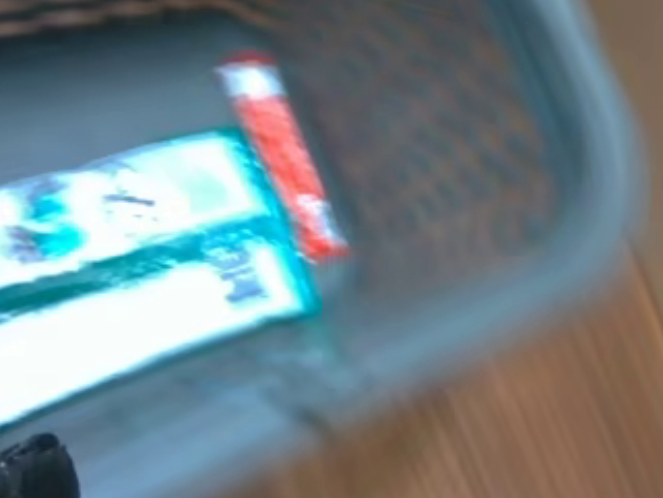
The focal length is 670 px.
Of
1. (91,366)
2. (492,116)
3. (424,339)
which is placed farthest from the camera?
(91,366)

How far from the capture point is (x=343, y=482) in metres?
0.485

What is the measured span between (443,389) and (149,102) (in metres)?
0.296

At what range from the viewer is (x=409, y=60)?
0.354 m

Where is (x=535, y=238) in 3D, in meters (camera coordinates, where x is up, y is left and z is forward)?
(0.005, -0.093, 0.294)

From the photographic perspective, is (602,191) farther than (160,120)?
No

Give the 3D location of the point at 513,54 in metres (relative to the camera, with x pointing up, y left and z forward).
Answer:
(0.088, -0.082, 0.291)

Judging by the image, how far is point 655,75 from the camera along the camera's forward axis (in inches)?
21.10

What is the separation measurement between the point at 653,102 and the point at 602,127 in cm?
32.6

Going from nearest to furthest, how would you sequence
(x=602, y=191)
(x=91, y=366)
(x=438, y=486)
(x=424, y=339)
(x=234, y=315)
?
(x=424, y=339)
(x=602, y=191)
(x=91, y=366)
(x=234, y=315)
(x=438, y=486)

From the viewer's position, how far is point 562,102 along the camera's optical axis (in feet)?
0.922

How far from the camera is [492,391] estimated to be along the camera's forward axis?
532 mm

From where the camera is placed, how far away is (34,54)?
0.456m

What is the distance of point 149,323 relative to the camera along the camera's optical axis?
1.336 ft

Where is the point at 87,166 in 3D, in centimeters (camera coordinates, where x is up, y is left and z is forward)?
(5.2, 14.8, 44.8)

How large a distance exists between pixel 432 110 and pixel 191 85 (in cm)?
19.9

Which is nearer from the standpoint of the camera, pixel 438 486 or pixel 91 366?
pixel 91 366

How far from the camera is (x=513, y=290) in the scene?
0.833 feet

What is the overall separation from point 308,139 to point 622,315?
1.085ft

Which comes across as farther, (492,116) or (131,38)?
(131,38)

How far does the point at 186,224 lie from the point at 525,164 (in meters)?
0.219

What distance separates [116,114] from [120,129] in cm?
1.0

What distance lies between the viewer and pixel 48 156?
447 mm
